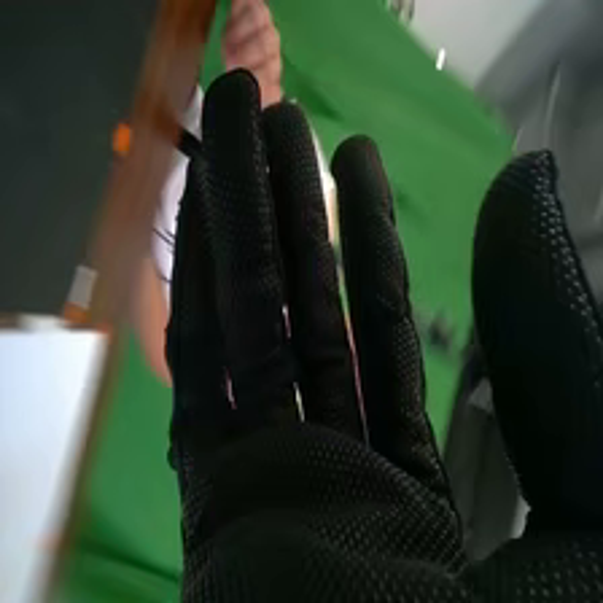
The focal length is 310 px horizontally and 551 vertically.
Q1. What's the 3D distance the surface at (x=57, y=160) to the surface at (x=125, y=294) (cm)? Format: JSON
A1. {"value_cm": 21.1}

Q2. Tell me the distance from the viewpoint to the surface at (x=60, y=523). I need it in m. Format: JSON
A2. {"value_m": 0.421}

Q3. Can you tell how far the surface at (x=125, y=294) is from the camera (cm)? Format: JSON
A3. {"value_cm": 44.9}

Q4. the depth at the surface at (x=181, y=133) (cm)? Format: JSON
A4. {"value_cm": 49.4}

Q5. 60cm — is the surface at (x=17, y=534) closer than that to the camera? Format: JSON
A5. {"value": true}

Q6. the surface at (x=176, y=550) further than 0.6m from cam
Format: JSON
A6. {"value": true}

